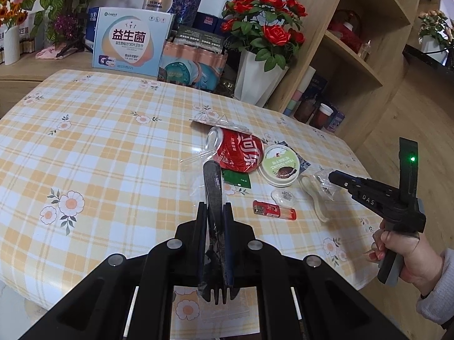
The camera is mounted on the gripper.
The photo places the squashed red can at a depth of 34.5 cm.
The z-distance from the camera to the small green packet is 32.7 cm.
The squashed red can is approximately 10.5 cm in width.
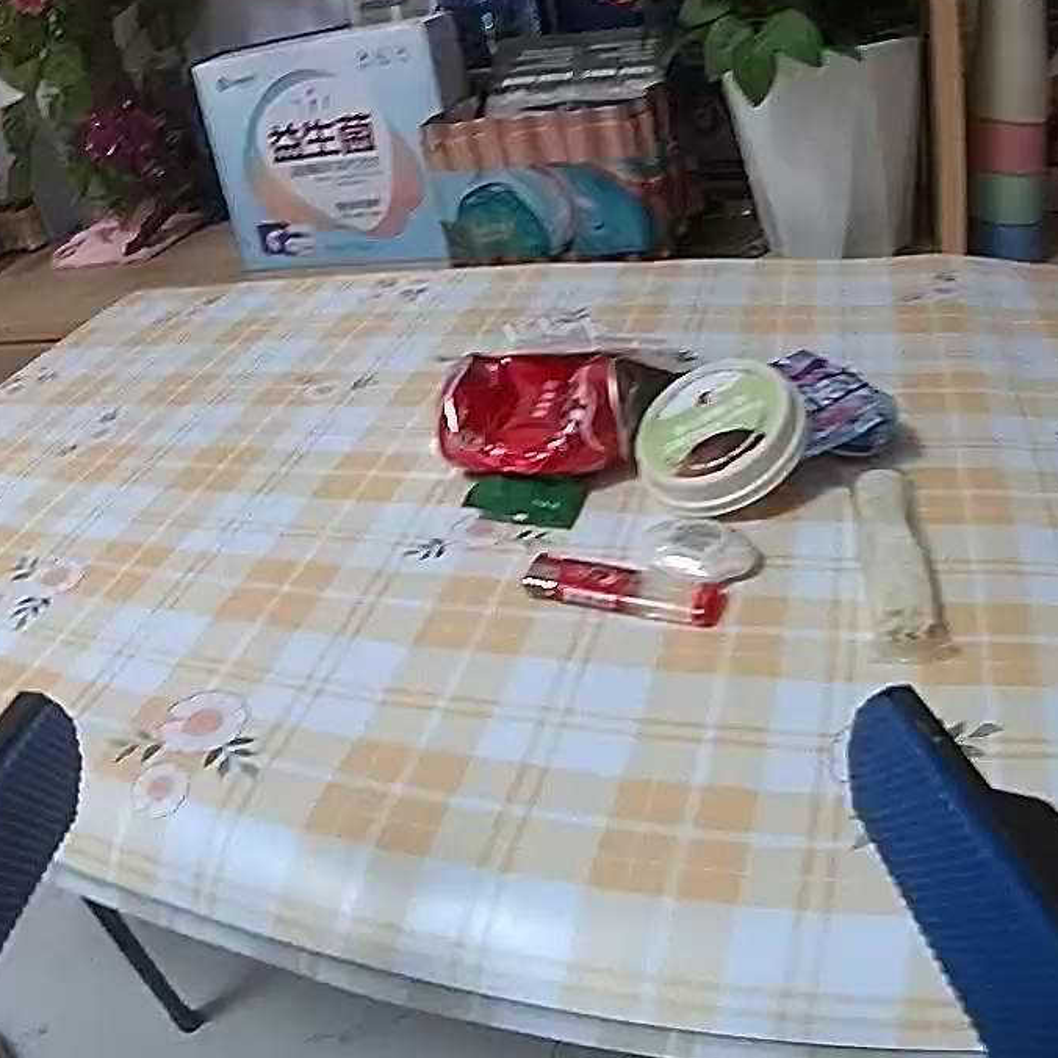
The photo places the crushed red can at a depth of 50.4 cm.
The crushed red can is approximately 10.2 cm in width.
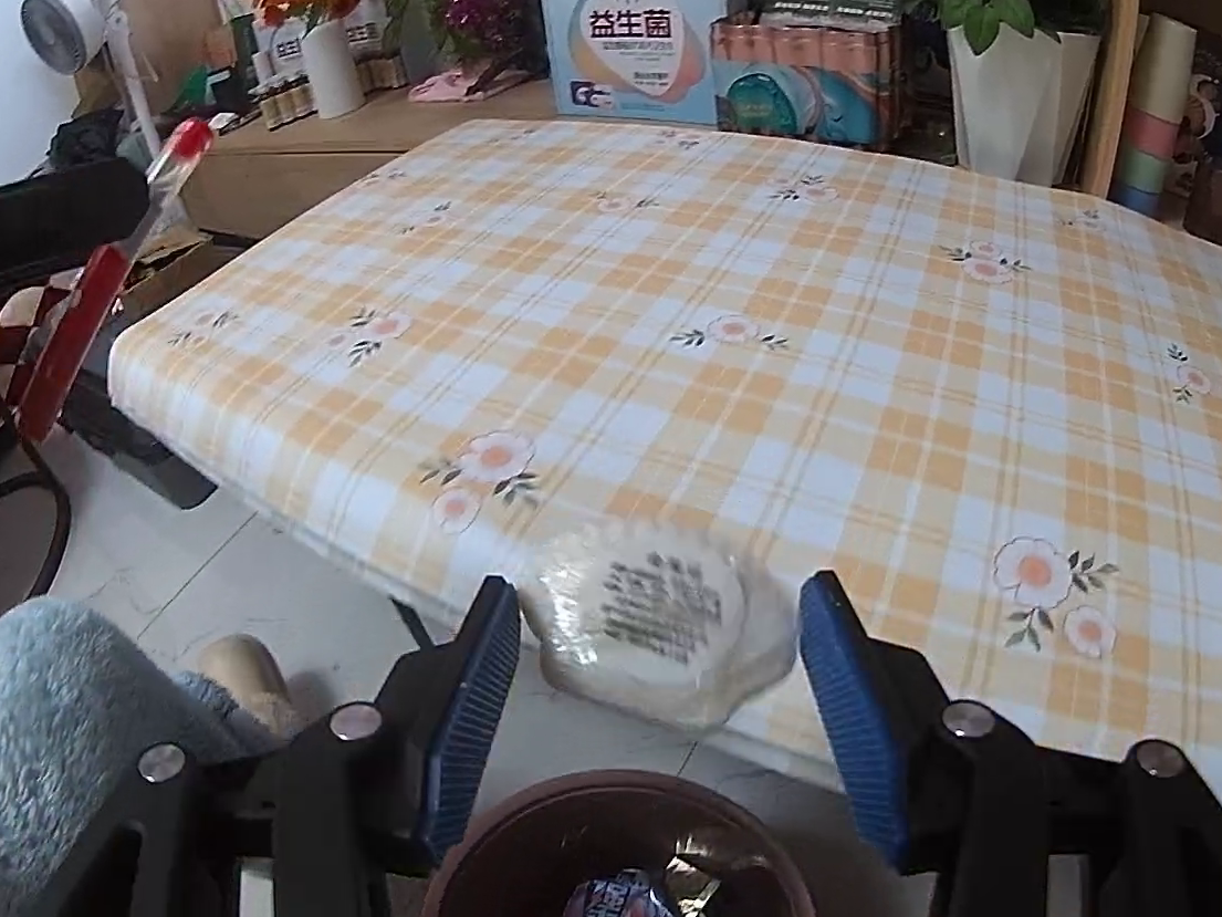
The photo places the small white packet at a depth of 11.5 cm.
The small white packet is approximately 3.4 cm in width.
